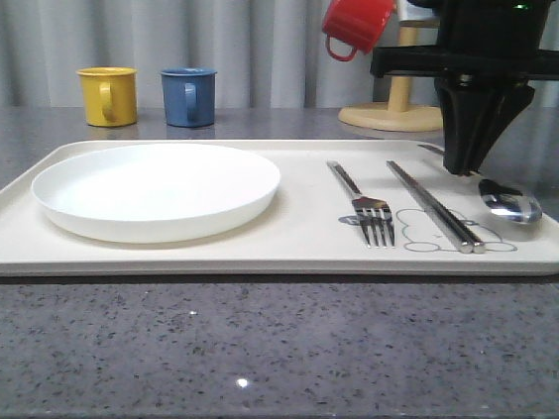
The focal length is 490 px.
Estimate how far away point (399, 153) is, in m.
0.501
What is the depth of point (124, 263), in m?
0.262
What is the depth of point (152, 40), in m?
0.730
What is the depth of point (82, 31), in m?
0.738
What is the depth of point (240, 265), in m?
0.264
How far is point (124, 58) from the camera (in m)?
0.814
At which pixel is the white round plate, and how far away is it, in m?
(93, 185), 0.413 m
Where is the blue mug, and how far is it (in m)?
(189, 93), 0.600 m
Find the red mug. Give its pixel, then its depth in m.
(360, 24), 0.605 m
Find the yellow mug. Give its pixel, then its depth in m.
(109, 93), 0.606 m
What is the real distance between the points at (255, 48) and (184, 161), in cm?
42.6
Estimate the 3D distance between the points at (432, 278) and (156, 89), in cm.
60.2
